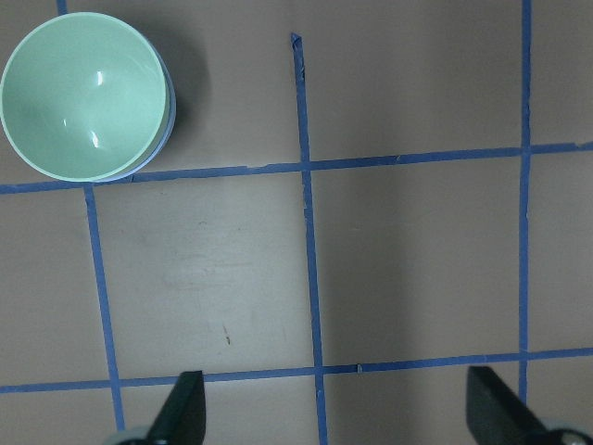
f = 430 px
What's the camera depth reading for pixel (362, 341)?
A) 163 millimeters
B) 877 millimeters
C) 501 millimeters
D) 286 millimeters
C
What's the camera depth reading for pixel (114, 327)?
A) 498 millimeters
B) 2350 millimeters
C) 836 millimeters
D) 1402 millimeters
A
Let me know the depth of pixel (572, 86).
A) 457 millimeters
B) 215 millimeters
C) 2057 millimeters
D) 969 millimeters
A
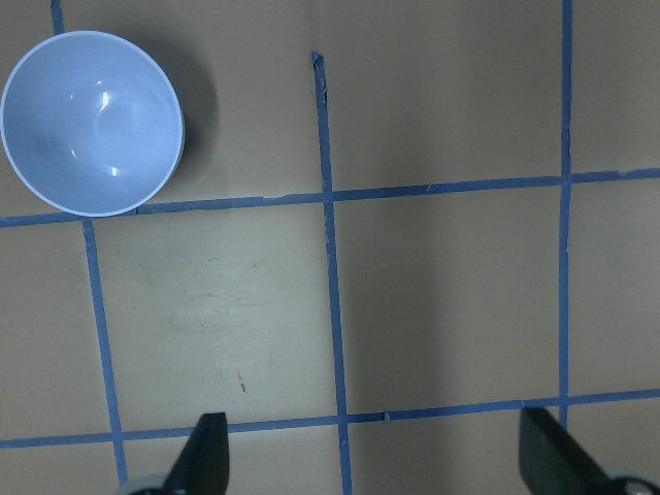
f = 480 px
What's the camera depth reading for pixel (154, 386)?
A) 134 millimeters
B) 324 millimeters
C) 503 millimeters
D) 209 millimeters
C
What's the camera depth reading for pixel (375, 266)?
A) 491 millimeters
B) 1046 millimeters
A
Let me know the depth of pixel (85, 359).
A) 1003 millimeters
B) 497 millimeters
B
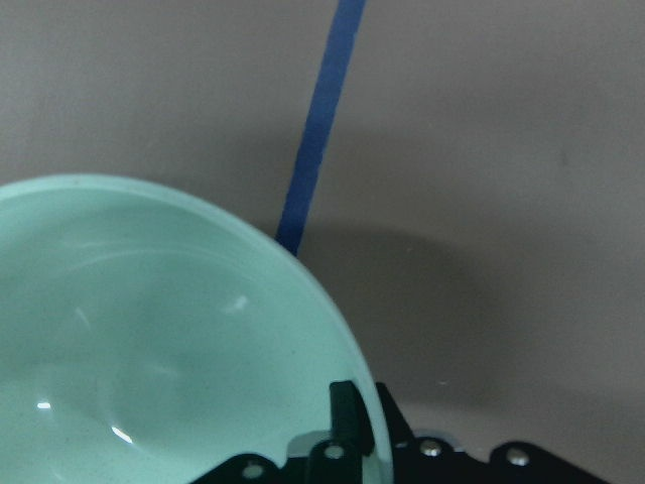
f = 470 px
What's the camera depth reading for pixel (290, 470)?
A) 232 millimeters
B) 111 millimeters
B
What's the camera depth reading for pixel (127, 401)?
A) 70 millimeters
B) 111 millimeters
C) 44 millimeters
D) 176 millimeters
D
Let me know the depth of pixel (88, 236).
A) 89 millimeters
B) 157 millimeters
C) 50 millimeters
B
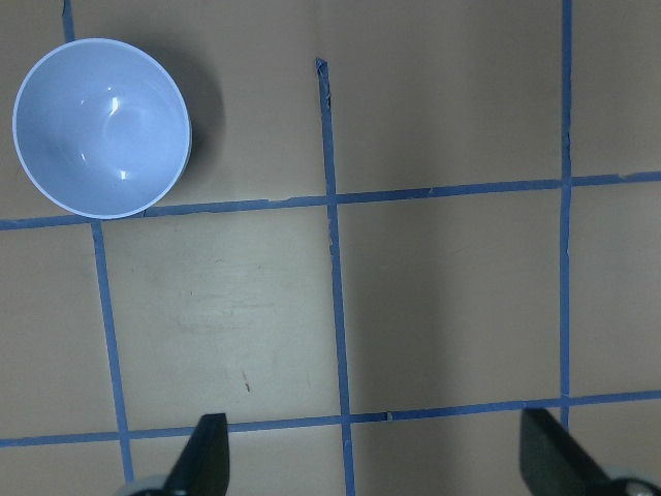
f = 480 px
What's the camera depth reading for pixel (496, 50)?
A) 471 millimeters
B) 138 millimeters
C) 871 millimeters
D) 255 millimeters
A
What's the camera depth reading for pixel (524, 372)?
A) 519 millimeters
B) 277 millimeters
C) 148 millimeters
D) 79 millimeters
A
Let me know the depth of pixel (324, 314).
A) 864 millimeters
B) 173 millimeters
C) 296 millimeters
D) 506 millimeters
D
